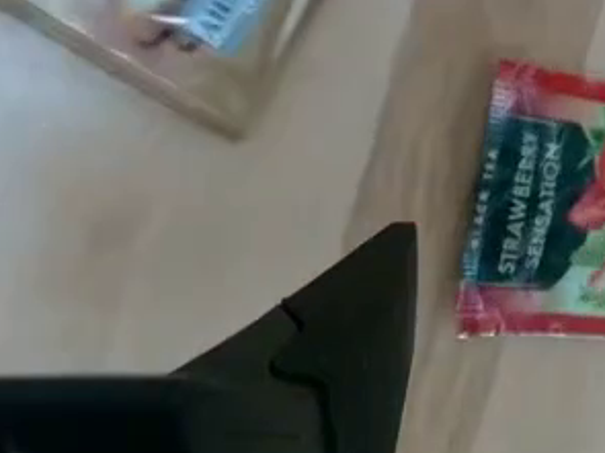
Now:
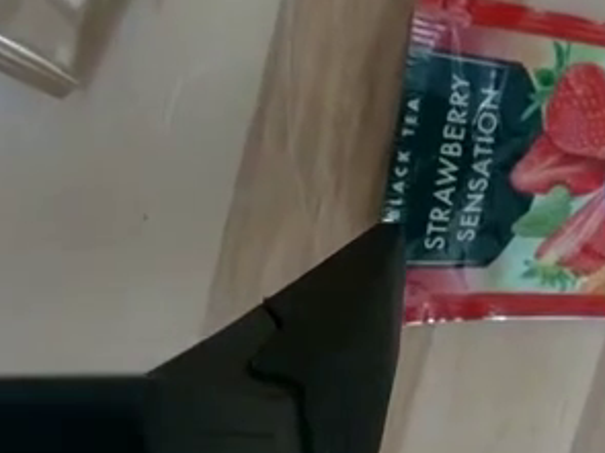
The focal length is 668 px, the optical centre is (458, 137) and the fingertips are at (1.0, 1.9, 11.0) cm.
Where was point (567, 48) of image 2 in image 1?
out of view
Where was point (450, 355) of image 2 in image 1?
[517, 365]
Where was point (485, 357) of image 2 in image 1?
[547, 368]
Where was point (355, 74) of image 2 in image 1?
[447, 130]
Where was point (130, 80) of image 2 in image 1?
[282, 134]
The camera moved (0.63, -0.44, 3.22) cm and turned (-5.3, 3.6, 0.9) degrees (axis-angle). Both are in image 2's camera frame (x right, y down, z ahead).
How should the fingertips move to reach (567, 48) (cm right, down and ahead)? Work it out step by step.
Same point in image 1: out of view, so can't triangulate
Depth ≈ 13.7 cm
Right of the camera = (x − centre x) × depth / focal length = (567 − 458) × 13.7 / 668 = 2.2 cm
Down from the camera = (y − centre y) × depth / focal length = (48 − 137) × 13.7 / 668 = -1.8 cm
Offset = (right, down, depth) − fingertips = (2.2, -1.8, 13.7) − (1.0, 1.9, 11.0) = (1.2, -3.7, 2.7) cm
Is that point where the fingertips would close? no
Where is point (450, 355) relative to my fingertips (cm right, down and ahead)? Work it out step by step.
Same point in image 1: (517, 365)
Lens distortion: small
Without the rotation = (517, 365) rotated by (5.3, -3.6, -0.9) degrees = (477, 297)
Shift in y = 297 − 355 = -58 px
Pixels from centre = 297 − 137 = 160 px
Depth = (focal length × move down − pixels from centre × move ahead) / shift = (668 × (-0.44) − 160 × 3.22) / (-58) = (-293.92 − 515.2) / (-58) = -809.12 / (-58) = 14.0 cm
Right of the camera = (x − centre x) × depth / focal length = (450 − 458) × 14.0 / 668 = -0.2 cm
Down from the camera = (y − centre y) × depth / focal length = (355 − 137) × 14.0 / 668 = 4.6 cm
Offset = (right, down, depth) − fingertips = (-0.2, 4.6, 14.0) − (1.0, 1.9, 11.0) = (-1.2, 2.7, 3.0) cm
Is that point where the fingertips would close? no
